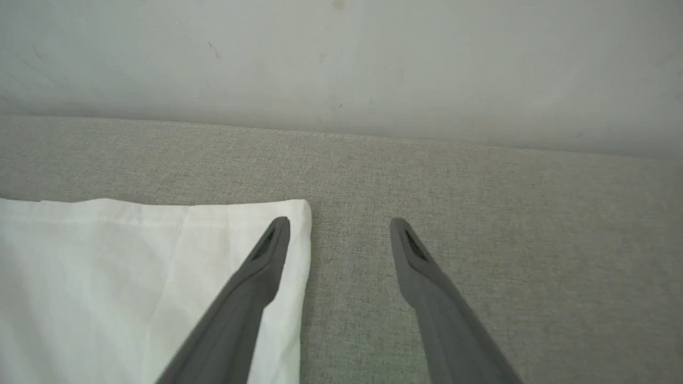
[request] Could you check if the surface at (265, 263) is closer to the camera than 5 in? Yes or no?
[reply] yes
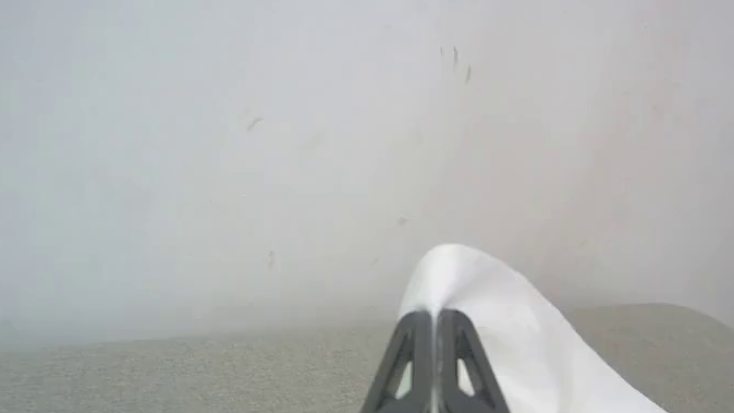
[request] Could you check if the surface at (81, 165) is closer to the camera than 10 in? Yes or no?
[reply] no
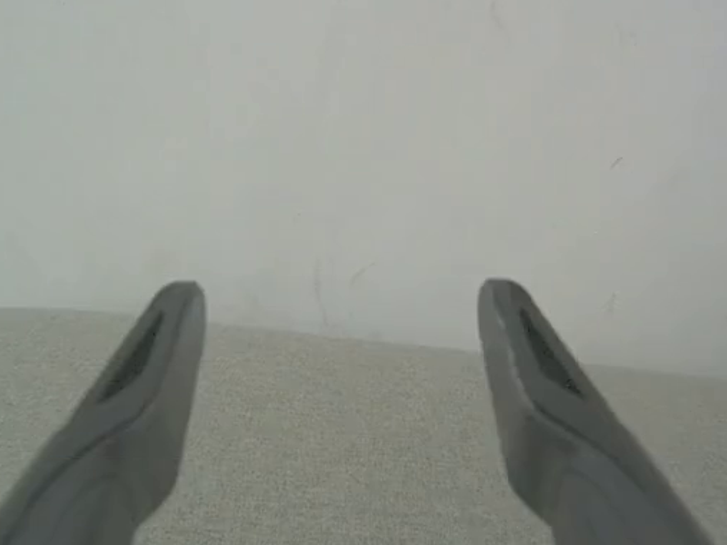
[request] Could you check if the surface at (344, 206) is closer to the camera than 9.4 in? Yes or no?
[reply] no
